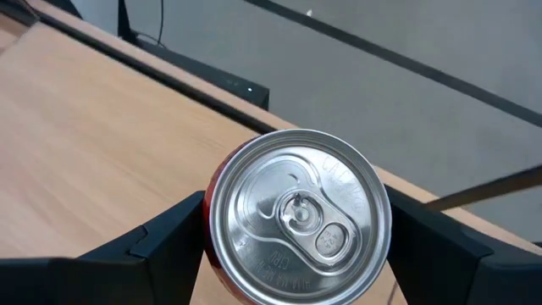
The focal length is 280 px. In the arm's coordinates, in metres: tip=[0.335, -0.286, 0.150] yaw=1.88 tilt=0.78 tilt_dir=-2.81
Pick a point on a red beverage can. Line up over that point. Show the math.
Red beverage can: pixel (295, 211)
Where the gripper would land: (295, 200)
Offset right in the picture: about -0.002 m
Offset up in the picture: about -0.010 m
Picture right, in the arm's axes = (cos(yaw), sin(yaw)) = (cos(1.88), sin(1.88)) = (-0.304, 0.953)
Picture up, in the arm's axes = (-sin(yaw), cos(yaw)) = (-0.953, -0.304)
Move = offset right * picture right + offset up * picture up = -0.002 * (-0.304, 0.953) + (-0.010) * (-0.953, -0.304) = (0.010, 0.001) m
Target = tip + move = (0.335, -0.286) + (0.010, 0.001) = (0.345, -0.285) m
Length of the move = sqrt(0.010^2 + 0.001^2) = 0.010 m
Lined up already (within 0.02 m)? 0.010 < 0.02, so yes
